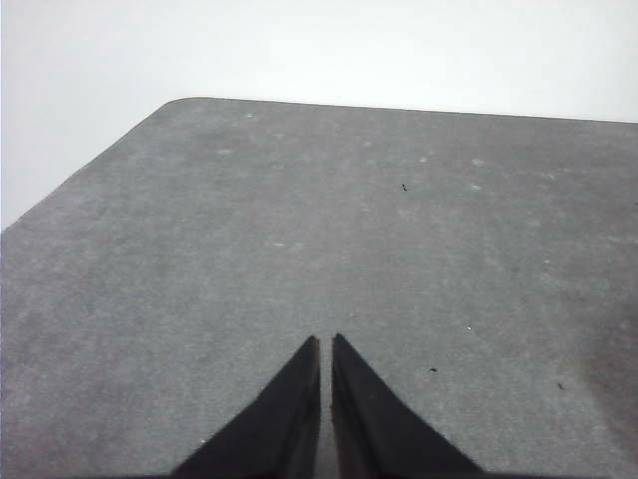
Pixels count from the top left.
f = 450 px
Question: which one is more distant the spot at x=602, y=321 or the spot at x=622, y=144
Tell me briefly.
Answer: The more distant is the spot at x=622, y=144.

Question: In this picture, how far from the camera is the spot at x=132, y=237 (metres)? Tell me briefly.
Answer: Its depth is about 0.383 metres.

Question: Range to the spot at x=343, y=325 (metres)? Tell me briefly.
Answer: I'd say 0.301 metres.

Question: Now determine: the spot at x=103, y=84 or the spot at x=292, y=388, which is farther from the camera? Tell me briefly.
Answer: The spot at x=103, y=84.

